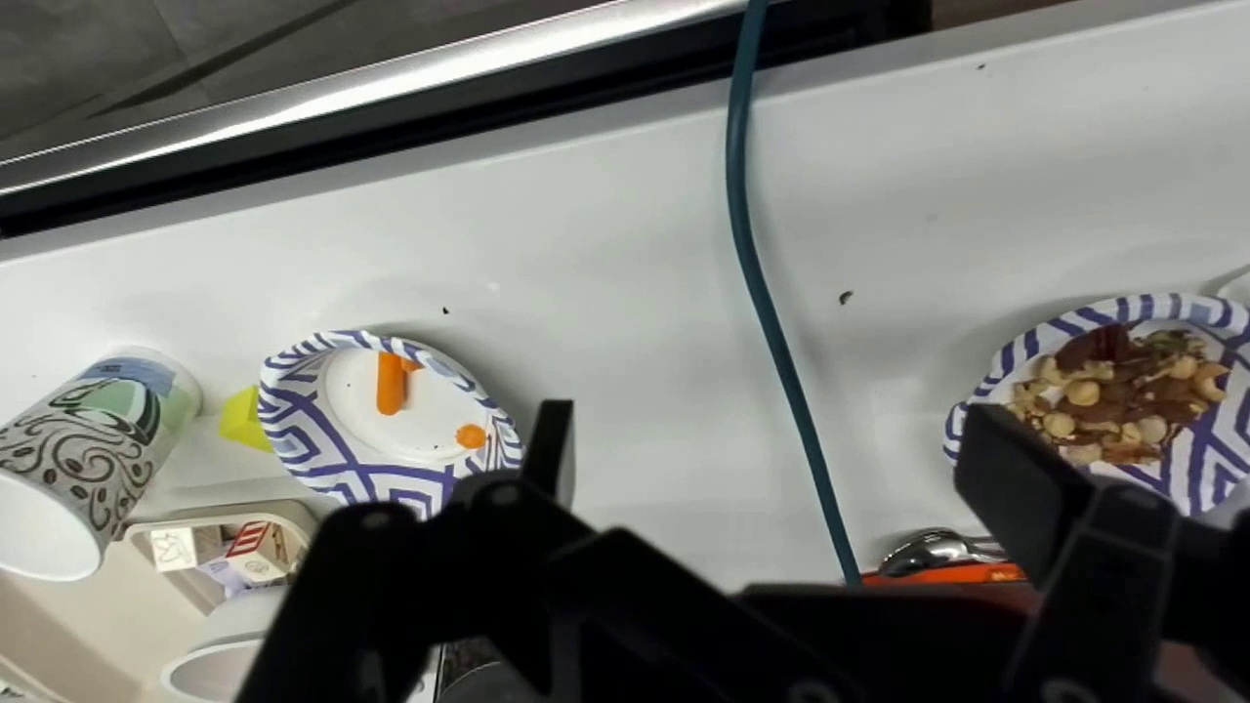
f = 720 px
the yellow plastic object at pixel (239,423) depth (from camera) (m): 0.452
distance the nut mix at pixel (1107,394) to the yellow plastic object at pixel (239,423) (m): 0.496
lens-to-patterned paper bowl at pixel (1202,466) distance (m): 0.365
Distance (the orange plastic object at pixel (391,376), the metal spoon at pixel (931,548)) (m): 0.347
